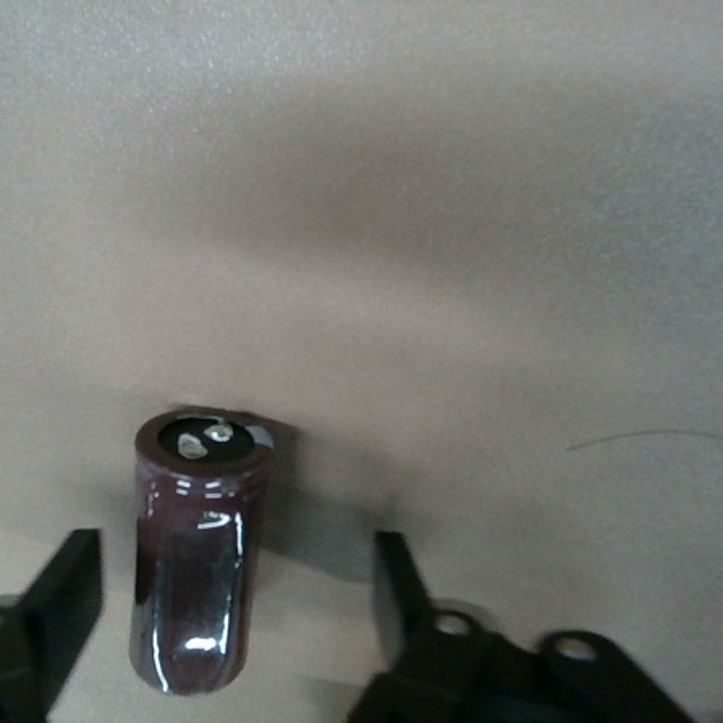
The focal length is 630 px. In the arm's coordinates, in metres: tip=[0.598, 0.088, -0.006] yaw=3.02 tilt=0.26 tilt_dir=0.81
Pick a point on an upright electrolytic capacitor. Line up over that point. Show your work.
Upright electrolytic capacitor: at (198, 553)
Going straight down, the gripper lands at: (235, 578)
Error right in the picture ≈ -0.001 m
Error up in the picture ≈ 0.027 m
Picture right, in the arm's axes = (cos(yaw), sin(yaw)) = (cos(3.02), sin(3.02)) = (-0.993, 0.121)
Picture up, in the arm's axes = (-sin(yaw), cos(yaw)) = (-0.121, -0.993)
Move = error right × picture right + error up × picture up = -0.001 × (-0.993, 0.121) + 0.027 × (-0.121, -0.993) = (-0.002, -0.027) m
Goal = tip + move = (0.598, 0.088) + (-0.002, -0.027) = (0.596, 0.061) m
Length of the move = √((-0.002)² + (-0.027)²) = 0.027 m
Lined up before the move (within 0.02 m)? 0.027 ≥ 0.02, so no
